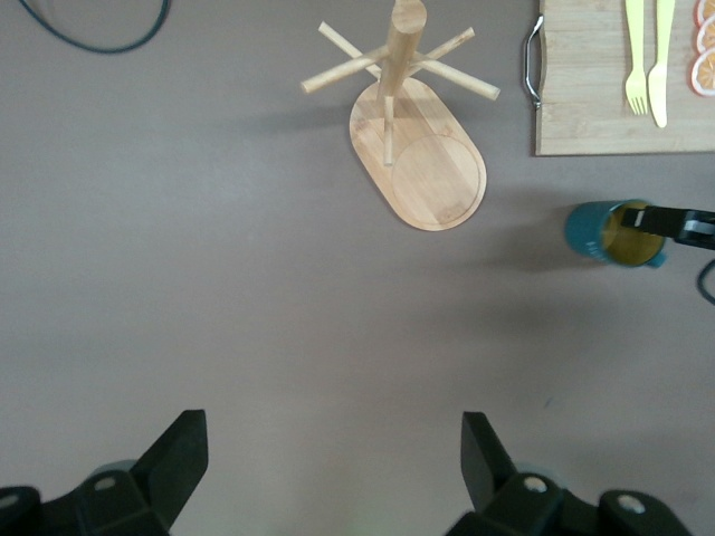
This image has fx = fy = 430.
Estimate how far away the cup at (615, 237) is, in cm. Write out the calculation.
Real size ≈ 7.8 cm
Edges: (615, 201), (615, 264)
Size in the image = 264 - 201 = 63 px
Distance = focal length × real size / size in the image = 430 × 7.8 / 63 = 53.2 cm
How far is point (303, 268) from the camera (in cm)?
60.9
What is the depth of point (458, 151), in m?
0.578
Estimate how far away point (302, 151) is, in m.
0.586
